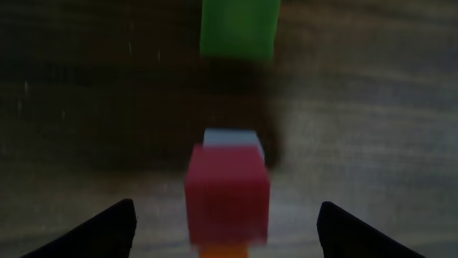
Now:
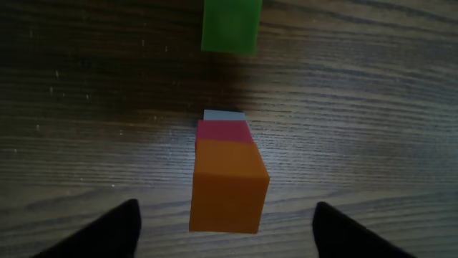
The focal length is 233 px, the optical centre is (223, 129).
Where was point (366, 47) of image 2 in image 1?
[416, 51]
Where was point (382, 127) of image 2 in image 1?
[435, 153]
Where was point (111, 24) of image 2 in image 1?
[92, 24]
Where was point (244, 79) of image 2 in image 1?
[257, 93]
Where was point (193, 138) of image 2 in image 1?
hidden
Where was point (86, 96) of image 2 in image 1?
[62, 113]
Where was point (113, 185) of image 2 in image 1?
hidden
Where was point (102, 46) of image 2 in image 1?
[81, 52]
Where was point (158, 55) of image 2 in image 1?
[149, 63]
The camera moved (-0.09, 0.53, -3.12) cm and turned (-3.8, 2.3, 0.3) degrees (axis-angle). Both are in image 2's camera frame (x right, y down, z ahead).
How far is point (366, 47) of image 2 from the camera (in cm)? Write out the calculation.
In image 1: (416, 51)
Lens distortion: small
Corrected for the turn = (416, 51) rotated by (3.8, -2.3, -0.3) degrees = (405, 35)
Shift in x = 405 − 366 = 39 px
Pixels from centre = 405 − 223 = 182 px
Depth = (focal length × move right − pixels from centre × move ahead) / shift = (233 × (-0.09) − 182 × (-3.12)) / 39 = (-20.97 − (-567.84)) / 39 = 546.87 / 39 = 14.0 cm
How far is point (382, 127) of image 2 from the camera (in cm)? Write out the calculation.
In image 1: (435, 153)
Lens distortion: small
Corrected for the turn = (435, 153) rotated by (3.8, -2.3, -0.3) degrees = (418, 136)
Shift in x = 418 − 382 = 36 px
Pixels from centre = 418 − 223 = 195 px
Depth = (focal length × move right − pixels from centre × move ahead) / shift = (233 × (-0.09) − 195 × (-3.12)) / 36 = (-20.97 − (-608.4)) / 36 = 587.43 / 36 = 16.3 cm
